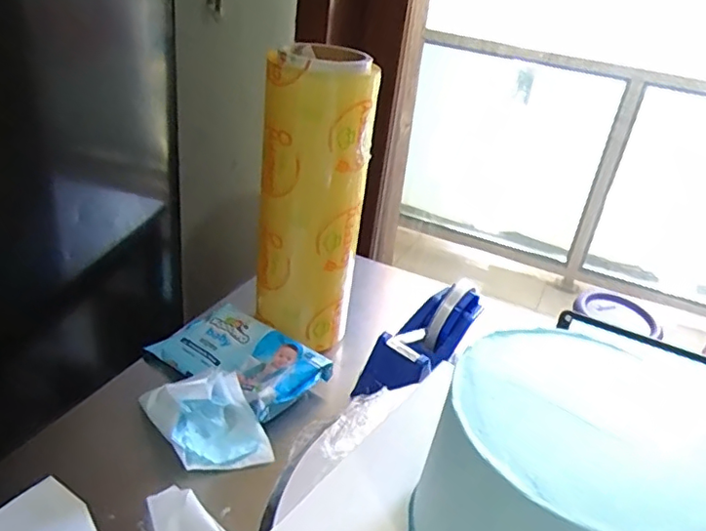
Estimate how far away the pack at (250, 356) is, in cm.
59.9
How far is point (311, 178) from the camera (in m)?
0.56
